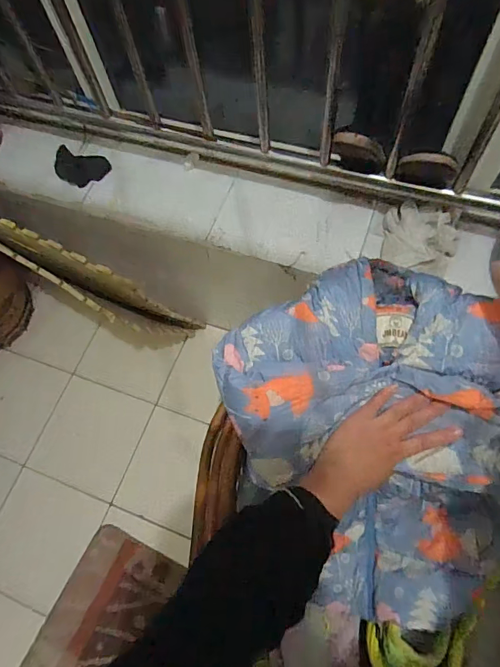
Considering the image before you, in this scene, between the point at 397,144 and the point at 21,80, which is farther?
the point at 21,80

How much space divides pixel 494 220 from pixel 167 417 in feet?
3.19

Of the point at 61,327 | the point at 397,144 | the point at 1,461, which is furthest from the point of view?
the point at 61,327

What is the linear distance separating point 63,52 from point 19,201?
37.4 centimetres

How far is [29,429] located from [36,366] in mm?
190

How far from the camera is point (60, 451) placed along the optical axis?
123.2 cm

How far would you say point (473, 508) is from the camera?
0.59m

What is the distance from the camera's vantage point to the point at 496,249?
2.732 ft

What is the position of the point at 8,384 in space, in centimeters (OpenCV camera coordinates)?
(-73.0, 15.5, 128.7)

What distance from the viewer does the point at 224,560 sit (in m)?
0.35

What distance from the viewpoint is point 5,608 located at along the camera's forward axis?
1.06 metres

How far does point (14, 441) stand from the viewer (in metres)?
1.23

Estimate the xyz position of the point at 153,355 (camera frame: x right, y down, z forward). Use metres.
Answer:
(-0.298, 0.066, 1.314)

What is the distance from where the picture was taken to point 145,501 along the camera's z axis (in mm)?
1192

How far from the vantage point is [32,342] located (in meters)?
1.32

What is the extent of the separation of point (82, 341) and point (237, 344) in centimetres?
96.8

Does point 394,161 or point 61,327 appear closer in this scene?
point 394,161

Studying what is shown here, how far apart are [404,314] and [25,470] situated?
116.5 cm

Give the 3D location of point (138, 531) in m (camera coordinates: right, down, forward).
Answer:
(-0.302, 0.535, 1.153)

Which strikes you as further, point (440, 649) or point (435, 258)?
point (435, 258)

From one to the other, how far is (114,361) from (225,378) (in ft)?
3.02

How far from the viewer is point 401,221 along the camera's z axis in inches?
34.14

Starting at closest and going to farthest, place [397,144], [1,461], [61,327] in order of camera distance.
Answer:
[397,144]
[1,461]
[61,327]
